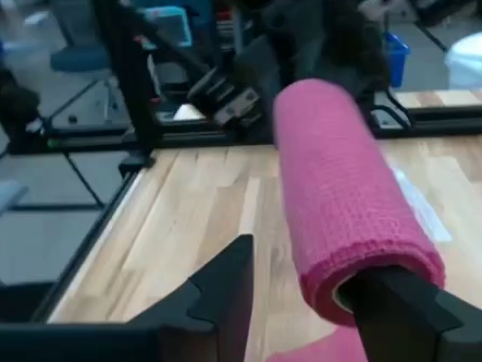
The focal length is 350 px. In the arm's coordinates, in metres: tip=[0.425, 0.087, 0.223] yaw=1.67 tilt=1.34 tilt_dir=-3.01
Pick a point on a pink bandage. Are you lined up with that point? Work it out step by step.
Pink bandage: pixel (349, 201)
Spot straight below the gripper: (304, 250)
Error right in the image ≈ 0.013 m
Error up in the image ≈ -0.003 m
Image right, in the arm's axes = (cos(yaw), sin(yaw)) = (cos(1.67), sin(1.67)) = (-0.099, 0.995)
Image up, in the arm's axes = (-sin(yaw), cos(yaw)) = (-0.995, -0.099)
Move = error right · image right + error up · image up = 0.013 · (-0.099, 0.995) + (-0.003) · (-0.995, -0.099) = (0.002, 0.013) m
Target = tip + move = (0.425, 0.087) + (0.002, 0.013) = (0.427, 0.100) m
Distance to move = √(0.002² + 0.013²) = 0.013 m
Lined up (within 0.02 m)? 0.013 < 0.02, so yes
